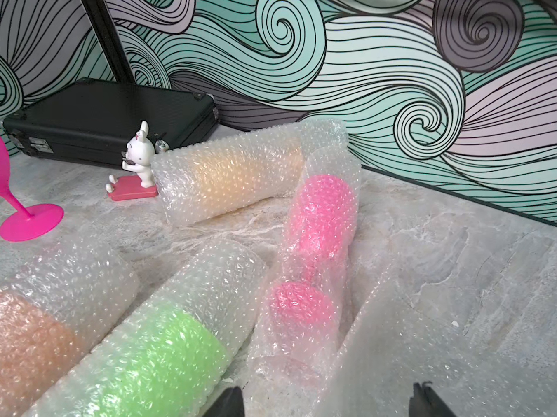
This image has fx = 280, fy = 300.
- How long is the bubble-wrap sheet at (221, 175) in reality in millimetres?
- Roughly 307 millimetres.
